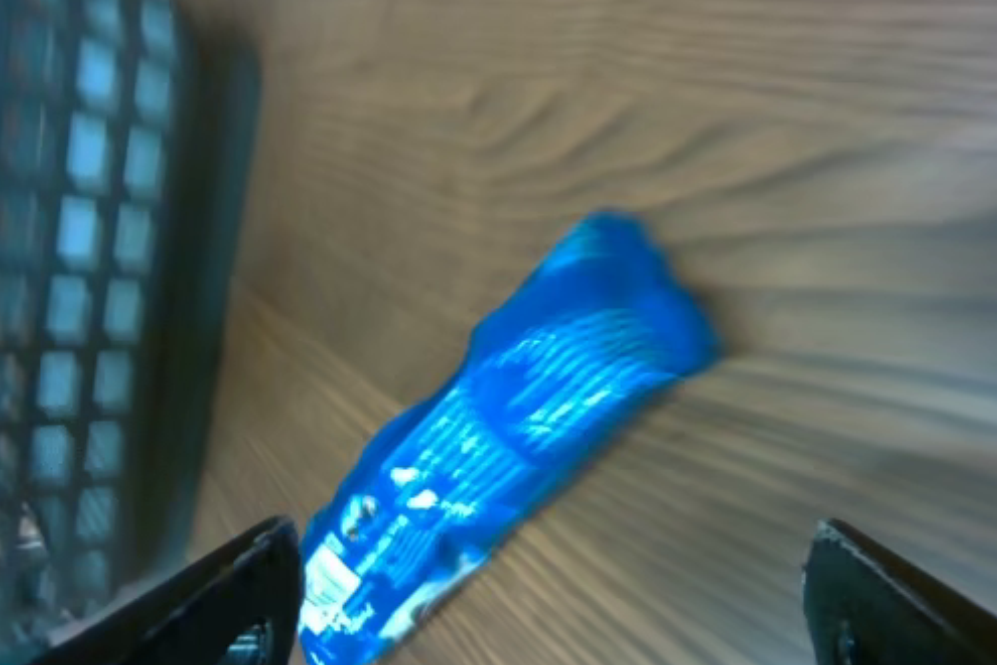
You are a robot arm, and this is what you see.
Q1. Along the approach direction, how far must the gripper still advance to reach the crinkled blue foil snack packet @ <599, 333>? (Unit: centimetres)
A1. Estimated 5.8 cm.

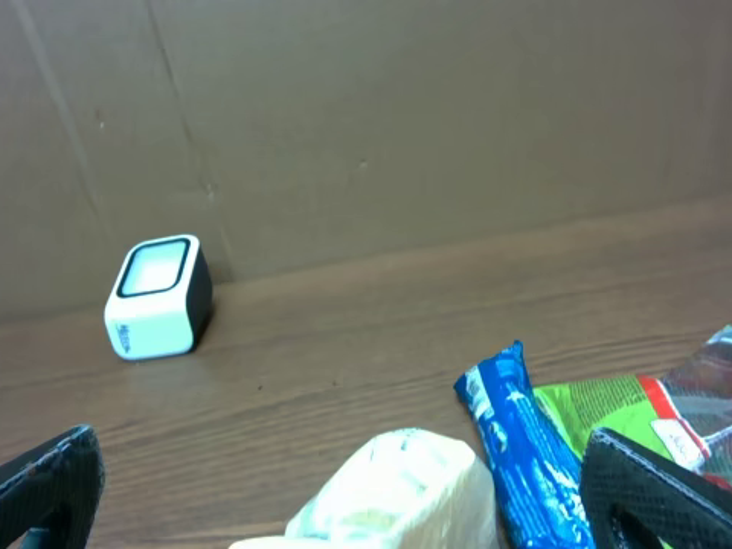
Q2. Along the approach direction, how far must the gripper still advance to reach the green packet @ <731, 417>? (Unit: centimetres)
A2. Estimated 12.0 cm.

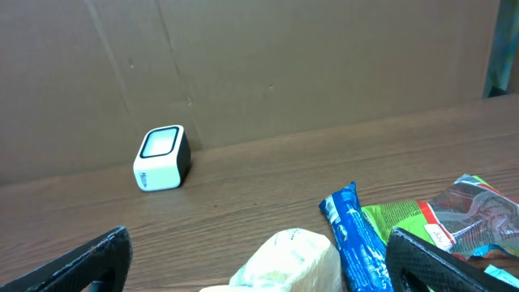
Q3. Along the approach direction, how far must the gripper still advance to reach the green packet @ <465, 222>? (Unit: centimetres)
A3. Estimated 11.9 cm.

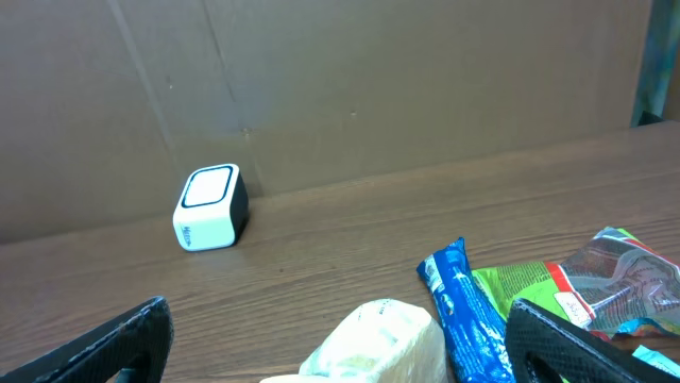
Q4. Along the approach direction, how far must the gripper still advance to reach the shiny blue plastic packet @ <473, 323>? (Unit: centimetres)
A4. Estimated 12.3 cm.

